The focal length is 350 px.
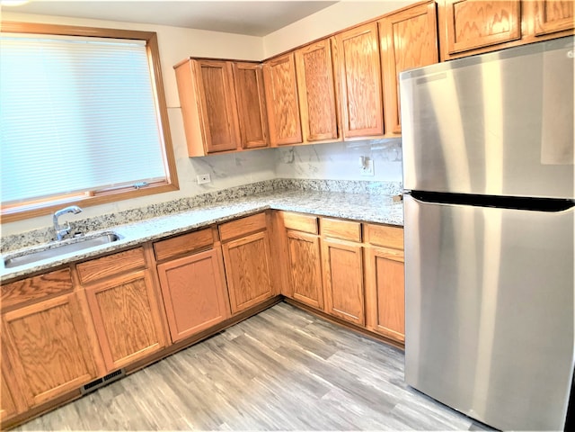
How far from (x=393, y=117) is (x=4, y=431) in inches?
112

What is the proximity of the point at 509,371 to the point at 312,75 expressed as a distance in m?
2.16

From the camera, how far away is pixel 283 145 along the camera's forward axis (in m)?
2.99

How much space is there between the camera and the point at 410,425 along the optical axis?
168cm

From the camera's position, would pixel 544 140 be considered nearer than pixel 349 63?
Yes

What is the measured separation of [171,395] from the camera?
6.71 ft

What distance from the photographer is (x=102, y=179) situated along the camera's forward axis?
8.50 ft

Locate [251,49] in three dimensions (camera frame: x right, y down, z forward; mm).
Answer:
(-338, -1542, 3238)

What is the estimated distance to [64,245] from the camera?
2316 millimetres

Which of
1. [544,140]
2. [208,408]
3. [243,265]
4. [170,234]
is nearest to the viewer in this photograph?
[544,140]

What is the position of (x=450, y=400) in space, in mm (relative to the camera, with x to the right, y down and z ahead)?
(805, 911, 1719)

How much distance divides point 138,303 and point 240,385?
0.82 m

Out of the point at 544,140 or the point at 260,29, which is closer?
the point at 544,140

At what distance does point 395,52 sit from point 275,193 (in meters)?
1.62

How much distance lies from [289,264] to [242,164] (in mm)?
1097

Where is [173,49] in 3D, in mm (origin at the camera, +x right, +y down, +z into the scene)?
(-909, -1333, 2785)

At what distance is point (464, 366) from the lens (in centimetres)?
163

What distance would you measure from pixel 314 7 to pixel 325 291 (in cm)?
213

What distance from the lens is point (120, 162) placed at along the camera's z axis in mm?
2660

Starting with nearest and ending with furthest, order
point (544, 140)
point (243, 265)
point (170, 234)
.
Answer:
point (544, 140) < point (170, 234) < point (243, 265)

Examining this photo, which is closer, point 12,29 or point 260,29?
point 12,29

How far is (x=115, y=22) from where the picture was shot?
8.22ft

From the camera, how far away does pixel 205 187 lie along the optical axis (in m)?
3.07
